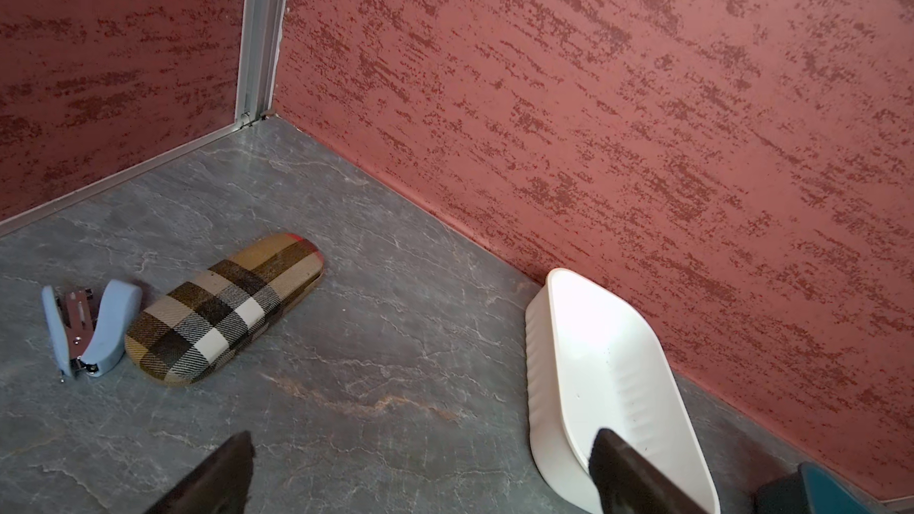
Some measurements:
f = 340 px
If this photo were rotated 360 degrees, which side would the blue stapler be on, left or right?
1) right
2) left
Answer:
2
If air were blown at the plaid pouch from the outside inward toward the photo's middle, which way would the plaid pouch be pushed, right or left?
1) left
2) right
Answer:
2
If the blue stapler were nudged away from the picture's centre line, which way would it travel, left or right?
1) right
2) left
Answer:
2
